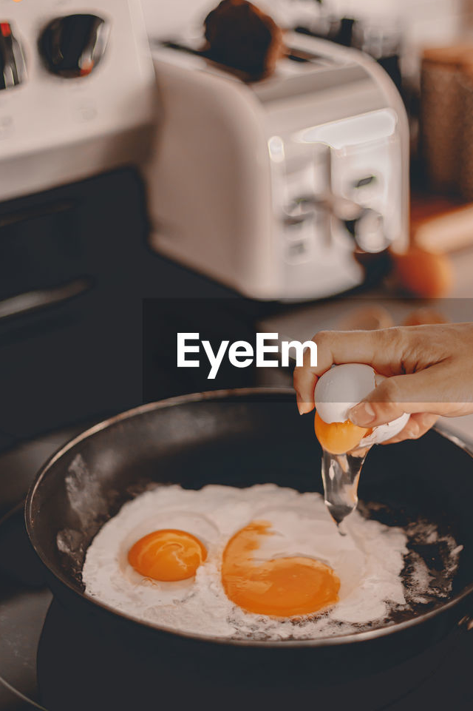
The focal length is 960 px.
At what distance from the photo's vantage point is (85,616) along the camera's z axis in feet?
1.85

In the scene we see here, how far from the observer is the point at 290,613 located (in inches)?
24.9

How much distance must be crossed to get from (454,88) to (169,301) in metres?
0.51

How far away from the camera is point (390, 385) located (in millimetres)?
656

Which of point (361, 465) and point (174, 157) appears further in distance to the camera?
point (174, 157)

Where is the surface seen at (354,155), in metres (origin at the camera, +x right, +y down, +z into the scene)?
(0.13, -0.21, 1.03)

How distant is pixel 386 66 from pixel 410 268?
316 millimetres

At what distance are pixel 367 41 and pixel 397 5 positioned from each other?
28 cm

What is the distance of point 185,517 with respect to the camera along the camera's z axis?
744 mm

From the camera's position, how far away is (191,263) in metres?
1.10

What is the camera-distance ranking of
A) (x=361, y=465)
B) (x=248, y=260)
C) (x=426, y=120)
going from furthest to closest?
1. (x=426, y=120)
2. (x=248, y=260)
3. (x=361, y=465)

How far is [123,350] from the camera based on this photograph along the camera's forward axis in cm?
101

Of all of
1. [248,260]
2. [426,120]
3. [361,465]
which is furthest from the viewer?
[426,120]

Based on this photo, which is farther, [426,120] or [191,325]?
[426,120]

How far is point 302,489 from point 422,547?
0.13 meters

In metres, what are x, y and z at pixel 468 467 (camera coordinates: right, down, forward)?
(0.17, 0.08, 0.73)

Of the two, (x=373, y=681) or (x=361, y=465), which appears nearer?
(x=373, y=681)

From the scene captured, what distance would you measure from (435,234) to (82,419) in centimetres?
55

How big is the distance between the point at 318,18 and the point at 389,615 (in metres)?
0.88

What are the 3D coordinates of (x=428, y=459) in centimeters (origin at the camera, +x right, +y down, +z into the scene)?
(15, 8, 77)

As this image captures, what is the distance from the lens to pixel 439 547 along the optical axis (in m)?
0.70

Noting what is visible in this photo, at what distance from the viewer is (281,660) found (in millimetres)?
523

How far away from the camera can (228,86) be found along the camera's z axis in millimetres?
978
